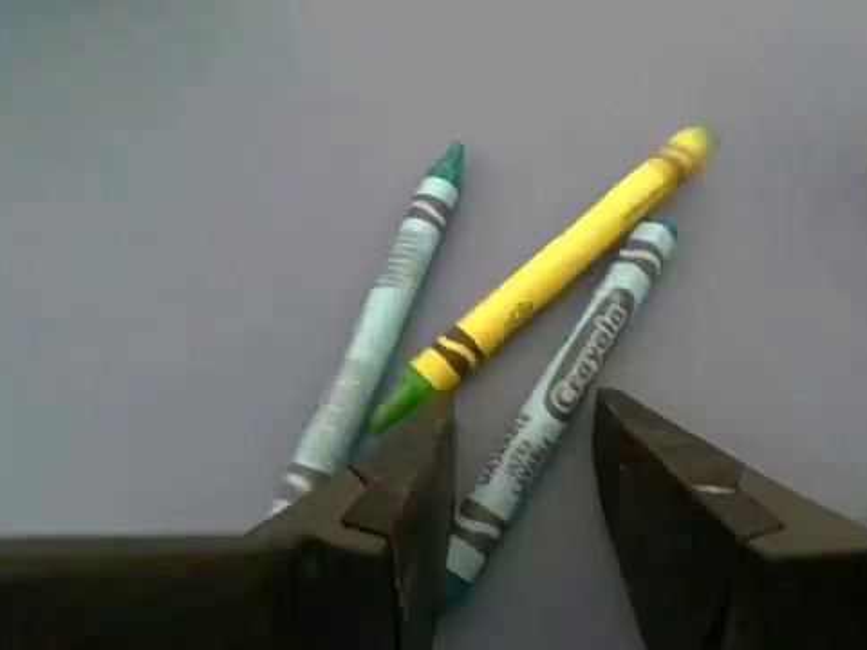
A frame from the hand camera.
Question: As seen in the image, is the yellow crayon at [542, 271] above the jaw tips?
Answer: Yes

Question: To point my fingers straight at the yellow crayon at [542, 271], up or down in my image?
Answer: Up

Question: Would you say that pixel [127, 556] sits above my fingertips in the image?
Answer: No

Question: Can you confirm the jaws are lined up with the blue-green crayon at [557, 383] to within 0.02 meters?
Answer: Yes

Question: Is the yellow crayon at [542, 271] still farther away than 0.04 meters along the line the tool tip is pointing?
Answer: No

